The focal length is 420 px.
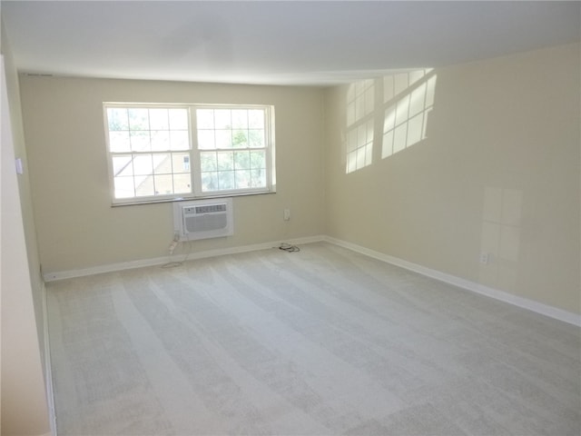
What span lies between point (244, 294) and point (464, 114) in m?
2.65

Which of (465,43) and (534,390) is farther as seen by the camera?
(465,43)

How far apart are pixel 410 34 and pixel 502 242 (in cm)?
201

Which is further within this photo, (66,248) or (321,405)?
(66,248)

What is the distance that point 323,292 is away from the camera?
4.01 m

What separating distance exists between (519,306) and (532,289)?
0.62ft

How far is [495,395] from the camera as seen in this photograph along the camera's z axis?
2322mm

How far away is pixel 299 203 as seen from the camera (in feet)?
19.3

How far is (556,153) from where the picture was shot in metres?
3.21

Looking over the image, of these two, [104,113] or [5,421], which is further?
[104,113]

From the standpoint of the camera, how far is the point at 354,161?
536 centimetres

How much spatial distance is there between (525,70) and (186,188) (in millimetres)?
3749

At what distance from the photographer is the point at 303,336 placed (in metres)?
3.10

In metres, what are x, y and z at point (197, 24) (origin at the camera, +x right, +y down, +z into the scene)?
(-0.54, -1.13, 2.45)

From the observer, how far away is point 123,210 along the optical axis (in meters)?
4.79

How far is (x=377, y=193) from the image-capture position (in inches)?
198

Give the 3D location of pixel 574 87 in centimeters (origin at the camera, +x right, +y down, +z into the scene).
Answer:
(207, -95, 306)

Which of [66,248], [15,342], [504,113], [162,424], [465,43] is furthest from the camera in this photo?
[66,248]

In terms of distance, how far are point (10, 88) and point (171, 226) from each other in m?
2.75

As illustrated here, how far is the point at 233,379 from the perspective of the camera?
8.34 feet

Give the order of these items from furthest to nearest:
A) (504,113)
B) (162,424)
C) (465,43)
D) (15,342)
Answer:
(504,113) → (465,43) → (162,424) → (15,342)

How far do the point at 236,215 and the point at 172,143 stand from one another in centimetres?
120

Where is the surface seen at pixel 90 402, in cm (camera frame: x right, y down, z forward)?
(-112, 103, 234)
